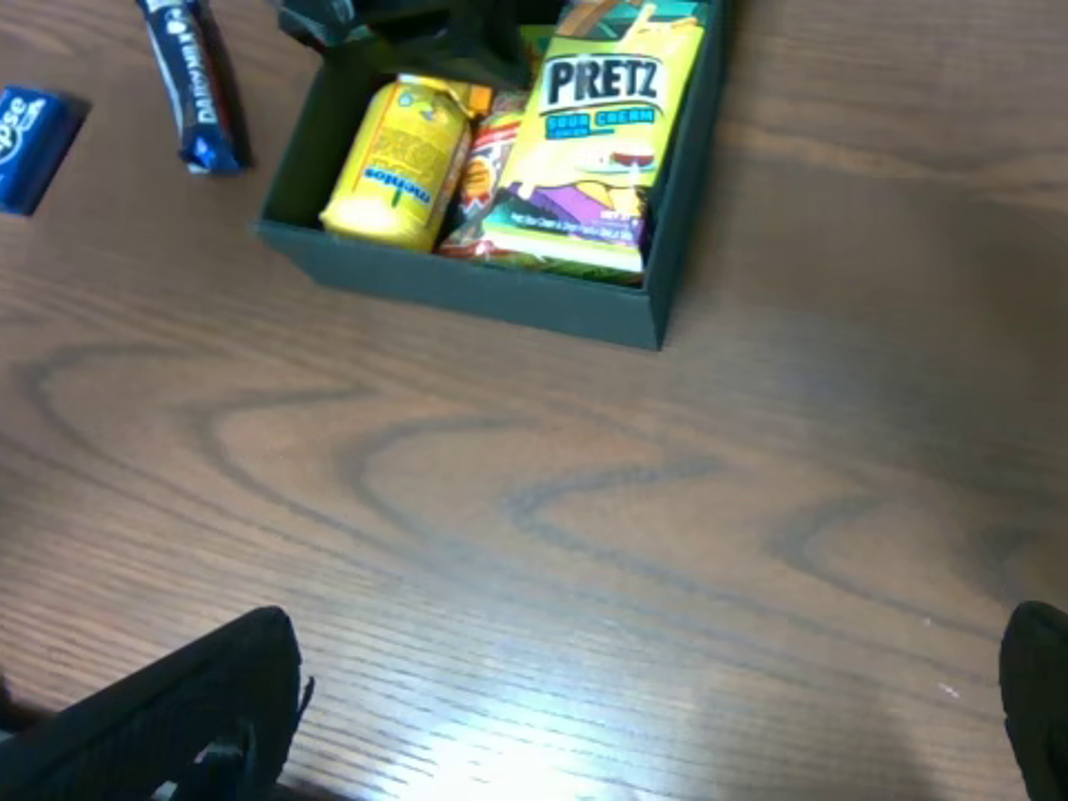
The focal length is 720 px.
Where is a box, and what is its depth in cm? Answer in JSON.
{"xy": [579, 308], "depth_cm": 35.4}
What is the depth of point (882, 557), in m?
0.359
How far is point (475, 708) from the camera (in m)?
0.354
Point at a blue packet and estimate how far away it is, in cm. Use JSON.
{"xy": [208, 123], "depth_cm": 42.8}
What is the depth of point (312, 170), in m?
0.377
